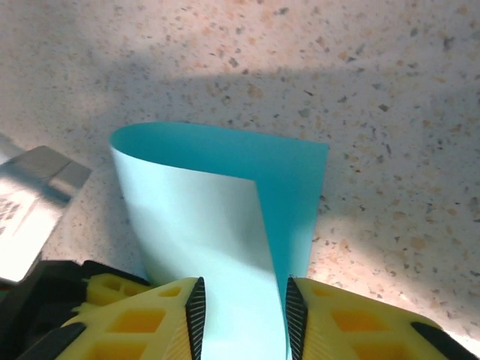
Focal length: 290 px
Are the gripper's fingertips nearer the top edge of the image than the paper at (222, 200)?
No.
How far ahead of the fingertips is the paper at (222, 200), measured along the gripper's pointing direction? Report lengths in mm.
I'd say 44 mm.
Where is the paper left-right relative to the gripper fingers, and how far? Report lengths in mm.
10 mm left, more or less.
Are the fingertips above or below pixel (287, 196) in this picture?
The fingertips appear below pixel (287, 196) in the picture.
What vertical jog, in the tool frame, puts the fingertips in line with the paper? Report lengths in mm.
About 8 mm up.
